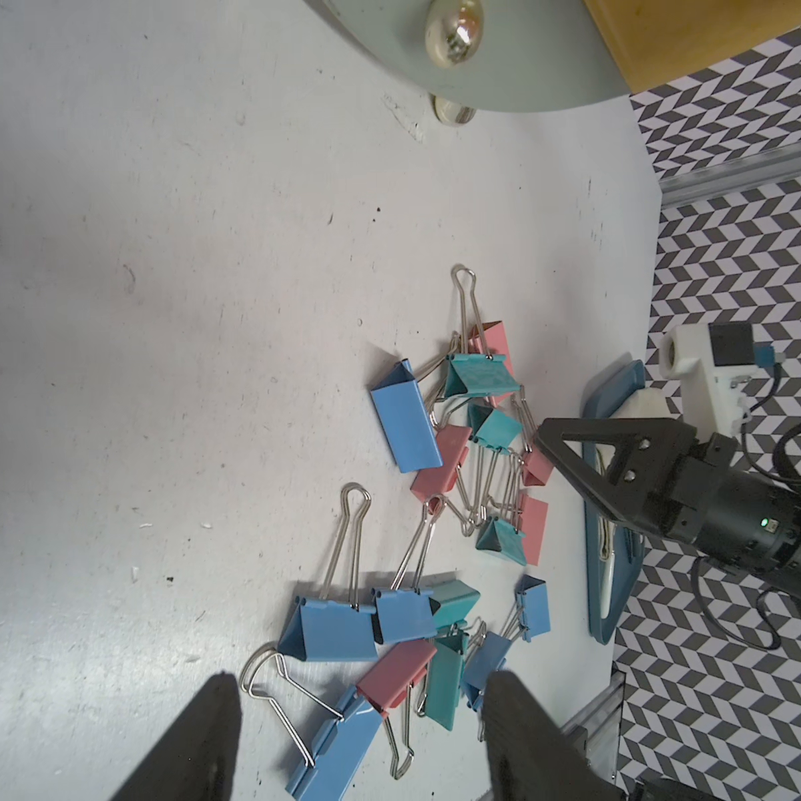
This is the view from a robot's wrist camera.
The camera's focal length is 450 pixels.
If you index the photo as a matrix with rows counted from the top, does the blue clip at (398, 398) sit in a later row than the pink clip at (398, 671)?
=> no
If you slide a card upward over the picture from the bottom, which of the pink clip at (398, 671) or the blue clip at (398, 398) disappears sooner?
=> the pink clip
